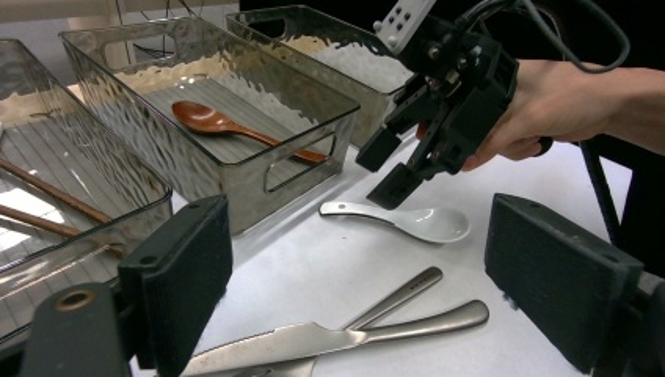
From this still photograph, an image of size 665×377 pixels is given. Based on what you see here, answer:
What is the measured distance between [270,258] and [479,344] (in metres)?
0.166

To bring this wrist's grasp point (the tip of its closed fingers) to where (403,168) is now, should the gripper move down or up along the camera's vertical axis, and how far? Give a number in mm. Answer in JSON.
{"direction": "up", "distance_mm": 22}

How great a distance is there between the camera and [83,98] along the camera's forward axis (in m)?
0.363

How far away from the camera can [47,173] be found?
0.287m

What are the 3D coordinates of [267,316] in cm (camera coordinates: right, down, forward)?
(-4.4, 8.7, 23.2)

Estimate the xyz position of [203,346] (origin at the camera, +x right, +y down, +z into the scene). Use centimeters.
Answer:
(-8.0, 9.8, 21.1)

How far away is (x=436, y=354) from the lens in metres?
0.233

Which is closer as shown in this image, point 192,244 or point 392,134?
point 192,244

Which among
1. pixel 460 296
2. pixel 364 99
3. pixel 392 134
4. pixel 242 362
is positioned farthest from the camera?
pixel 364 99

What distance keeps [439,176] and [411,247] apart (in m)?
0.120

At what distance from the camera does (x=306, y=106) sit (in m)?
0.364

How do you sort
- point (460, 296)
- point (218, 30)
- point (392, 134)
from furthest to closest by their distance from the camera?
1. point (218, 30)
2. point (392, 134)
3. point (460, 296)

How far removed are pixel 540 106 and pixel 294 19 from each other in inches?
16.54

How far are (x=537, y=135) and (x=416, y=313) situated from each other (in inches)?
6.36

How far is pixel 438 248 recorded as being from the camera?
30.5 centimetres

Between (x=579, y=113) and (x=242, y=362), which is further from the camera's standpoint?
(x=579, y=113)

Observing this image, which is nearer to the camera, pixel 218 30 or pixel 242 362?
pixel 242 362

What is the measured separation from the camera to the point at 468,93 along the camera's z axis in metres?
0.215

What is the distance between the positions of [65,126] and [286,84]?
21.3 centimetres

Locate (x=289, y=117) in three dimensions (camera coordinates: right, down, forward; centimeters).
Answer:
(-4.9, -8.2, 38.9)

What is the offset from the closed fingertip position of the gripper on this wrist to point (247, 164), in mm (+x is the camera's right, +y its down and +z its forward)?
(-67, -24, 119)

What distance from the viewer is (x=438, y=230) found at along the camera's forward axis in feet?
0.996

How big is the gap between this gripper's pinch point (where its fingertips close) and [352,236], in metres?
0.189

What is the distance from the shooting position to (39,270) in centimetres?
15.8

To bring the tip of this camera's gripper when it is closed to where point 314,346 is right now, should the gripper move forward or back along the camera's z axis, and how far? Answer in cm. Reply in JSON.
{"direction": "forward", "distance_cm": 10.1}

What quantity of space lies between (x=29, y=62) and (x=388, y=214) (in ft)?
1.143

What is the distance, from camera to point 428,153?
9.20 inches
